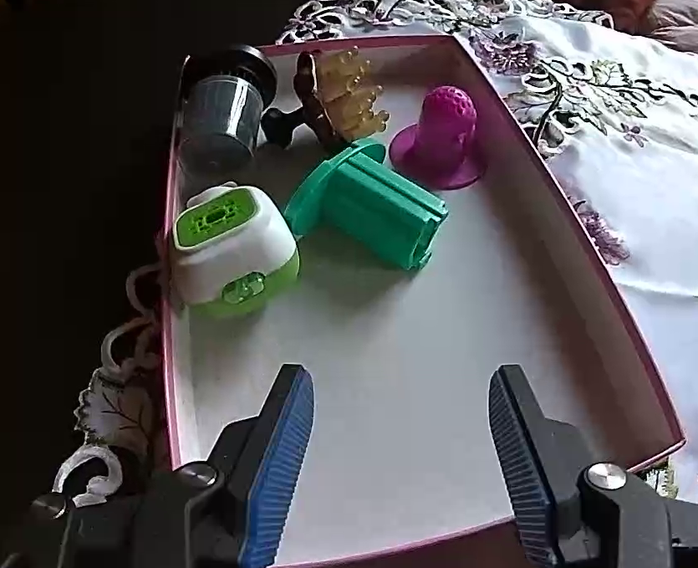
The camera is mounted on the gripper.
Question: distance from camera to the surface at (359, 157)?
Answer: 23.8 cm

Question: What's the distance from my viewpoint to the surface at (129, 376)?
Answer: 21.2 cm

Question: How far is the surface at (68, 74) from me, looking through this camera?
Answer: 34.9 cm

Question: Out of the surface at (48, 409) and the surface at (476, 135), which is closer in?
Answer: the surface at (48, 409)

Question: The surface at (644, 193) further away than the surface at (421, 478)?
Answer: yes

